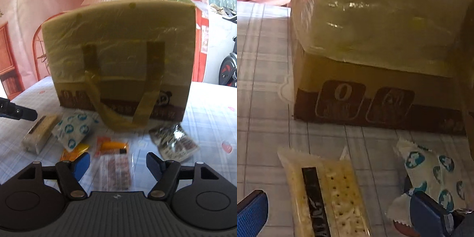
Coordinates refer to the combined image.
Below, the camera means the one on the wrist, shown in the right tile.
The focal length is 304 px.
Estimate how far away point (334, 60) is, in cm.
21.7
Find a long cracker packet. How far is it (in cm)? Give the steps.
Location: (328, 210)
Endpoints: (293, 219), (365, 206)
Span in pixels = √((365 − 293)² + (219 − 206)²) = 73 px
True span ≈ 4.9 cm
Distance from the camera = focal length × true span / span in pixels = 304 × 4.9 / 73 = 20.4 cm
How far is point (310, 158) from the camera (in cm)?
22.1
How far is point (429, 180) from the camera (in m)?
0.205
